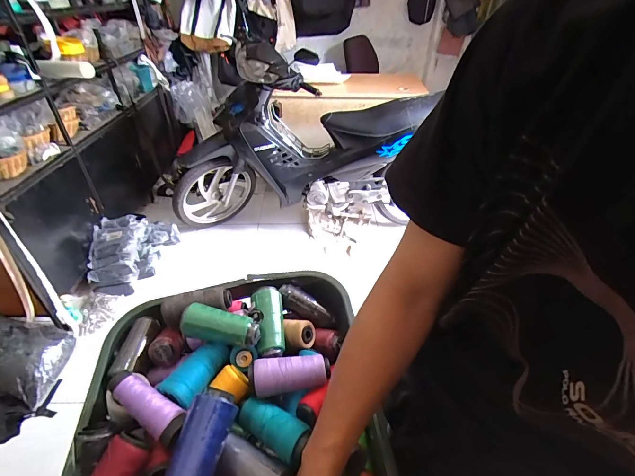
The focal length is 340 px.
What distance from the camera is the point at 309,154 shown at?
1.86 metres

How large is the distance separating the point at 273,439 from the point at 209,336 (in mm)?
173

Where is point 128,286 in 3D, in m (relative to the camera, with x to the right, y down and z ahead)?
(-0.933, 0.242, 1.676)

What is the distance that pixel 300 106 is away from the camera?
6.664 ft

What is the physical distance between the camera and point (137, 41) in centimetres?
196.0

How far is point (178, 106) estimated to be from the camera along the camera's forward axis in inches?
92.91

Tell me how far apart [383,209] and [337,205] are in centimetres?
29.2

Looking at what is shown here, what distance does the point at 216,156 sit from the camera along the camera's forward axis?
1.74 meters

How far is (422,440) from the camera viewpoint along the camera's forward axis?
1.344ft

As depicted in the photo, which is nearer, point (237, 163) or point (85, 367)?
point (85, 367)

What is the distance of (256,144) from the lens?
5.556 feet

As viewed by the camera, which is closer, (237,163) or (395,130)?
(395,130)

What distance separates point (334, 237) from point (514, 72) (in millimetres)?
1858

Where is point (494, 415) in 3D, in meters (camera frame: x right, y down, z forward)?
(0.165, 0.165, 0.315)

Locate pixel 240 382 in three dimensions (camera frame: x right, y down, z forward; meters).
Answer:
(-0.110, 0.208, 0.487)

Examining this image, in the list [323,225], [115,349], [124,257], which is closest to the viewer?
[115,349]

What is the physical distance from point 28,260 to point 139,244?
0.51 m

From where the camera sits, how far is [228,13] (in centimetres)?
231.0

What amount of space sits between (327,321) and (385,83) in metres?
2.48

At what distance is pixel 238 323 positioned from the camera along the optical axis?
0.52 meters

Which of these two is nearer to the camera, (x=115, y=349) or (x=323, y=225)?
(x=115, y=349)

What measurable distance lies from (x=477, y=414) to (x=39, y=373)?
154.6 cm

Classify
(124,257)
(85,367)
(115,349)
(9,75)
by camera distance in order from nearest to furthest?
(115,349) → (9,75) → (85,367) → (124,257)
